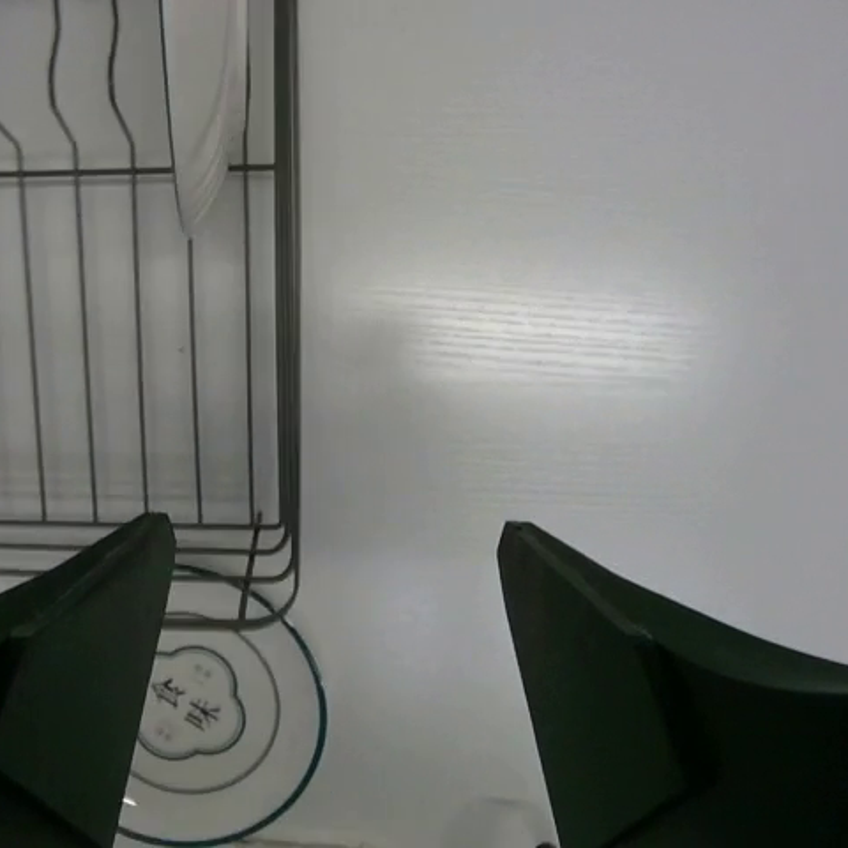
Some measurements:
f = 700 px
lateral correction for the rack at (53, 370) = left
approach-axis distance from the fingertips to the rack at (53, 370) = 20.8 cm
